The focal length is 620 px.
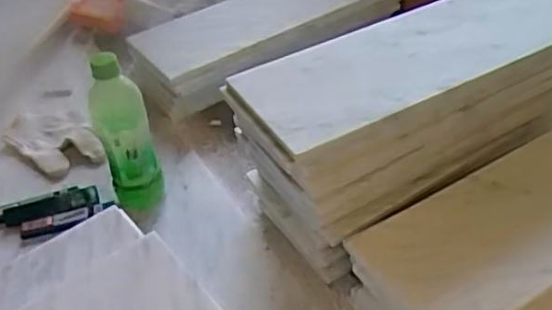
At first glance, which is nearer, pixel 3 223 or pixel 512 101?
pixel 512 101

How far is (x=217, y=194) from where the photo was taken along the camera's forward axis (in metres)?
0.813

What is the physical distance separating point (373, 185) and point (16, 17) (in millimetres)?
908

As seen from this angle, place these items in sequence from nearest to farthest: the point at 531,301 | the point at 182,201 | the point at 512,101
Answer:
the point at 531,301, the point at 512,101, the point at 182,201

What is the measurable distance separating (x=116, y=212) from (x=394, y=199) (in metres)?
0.289

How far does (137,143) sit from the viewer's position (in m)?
0.755

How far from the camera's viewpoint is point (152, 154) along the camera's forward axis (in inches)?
30.70

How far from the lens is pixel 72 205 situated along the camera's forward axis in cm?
82.1

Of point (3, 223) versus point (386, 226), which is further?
point (3, 223)

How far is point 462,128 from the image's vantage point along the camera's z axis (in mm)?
660

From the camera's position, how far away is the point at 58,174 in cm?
88.4

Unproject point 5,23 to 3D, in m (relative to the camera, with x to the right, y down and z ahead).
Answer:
(-0.527, -0.258, 1.243)

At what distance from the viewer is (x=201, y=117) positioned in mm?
948

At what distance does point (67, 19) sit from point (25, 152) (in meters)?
0.387

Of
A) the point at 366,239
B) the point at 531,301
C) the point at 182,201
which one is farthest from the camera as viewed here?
the point at 182,201

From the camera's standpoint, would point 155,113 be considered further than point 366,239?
Yes

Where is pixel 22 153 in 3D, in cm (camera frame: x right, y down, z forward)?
(-35.9, -0.3, 90.8)

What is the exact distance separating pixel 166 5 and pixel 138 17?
6.2 cm

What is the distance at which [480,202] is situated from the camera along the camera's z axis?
0.639 metres

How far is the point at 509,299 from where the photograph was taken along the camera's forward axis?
555 mm

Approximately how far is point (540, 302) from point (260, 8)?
78.3 centimetres

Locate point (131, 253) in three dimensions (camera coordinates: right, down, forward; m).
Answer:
(-0.117, 0.079, 0.515)

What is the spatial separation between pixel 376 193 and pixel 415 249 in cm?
7.3
